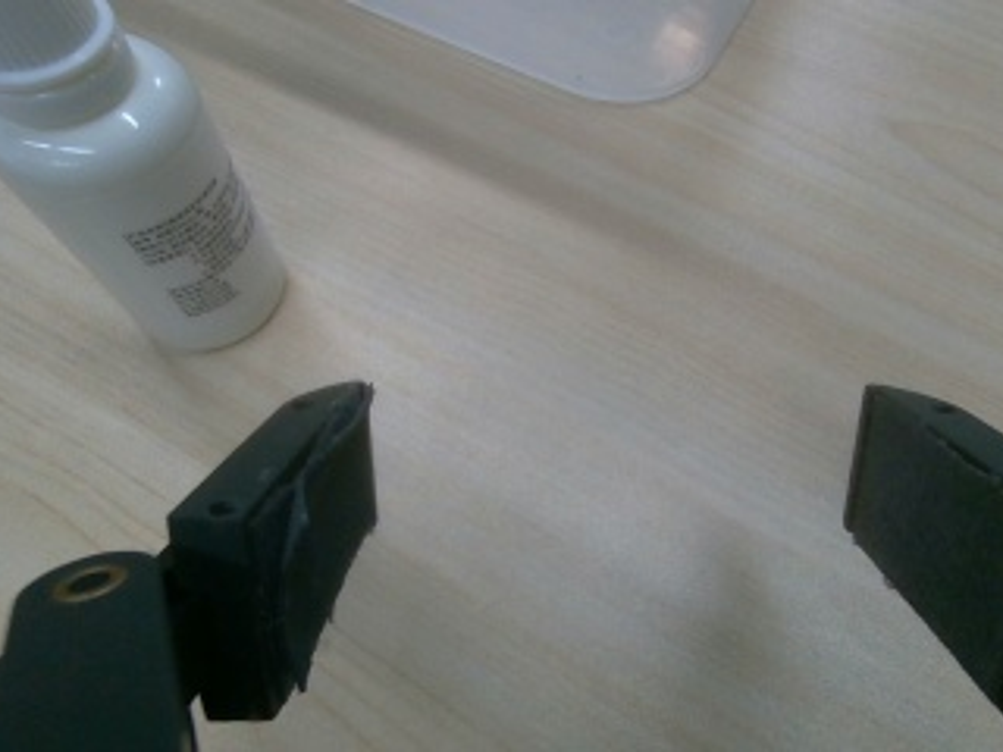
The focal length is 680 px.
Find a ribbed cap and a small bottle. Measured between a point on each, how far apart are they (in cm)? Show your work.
Ribbed cap: pixel (23, 42), depth ≈ 8.4 cm
Small bottle: pixel (101, 148), depth ≈ 9.4 cm
Offset across the image ≈ 1.0 cm
Depth offset = 9.4 − 8.4 = 1.0 cm
Straight-line distance = √(offset across the image² + depth offset²) = √(1.0² + 1.0²) = 1.4 cm
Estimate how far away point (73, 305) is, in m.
0.143
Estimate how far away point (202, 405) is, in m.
0.134
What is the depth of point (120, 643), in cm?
5.3
